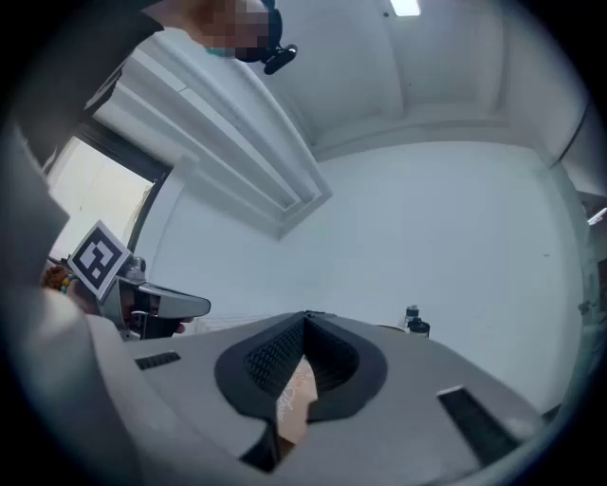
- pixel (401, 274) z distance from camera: 78.7 centimetres.
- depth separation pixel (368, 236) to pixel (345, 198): 20.3 centimetres.
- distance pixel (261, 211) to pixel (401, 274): 122.2 centimetres.
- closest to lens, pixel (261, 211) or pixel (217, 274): Pixel (217, 274).
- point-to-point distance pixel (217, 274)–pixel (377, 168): 155.2 centimetres.
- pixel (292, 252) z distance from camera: 126.4 centimetres.
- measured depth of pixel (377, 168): 112.4 centimetres.
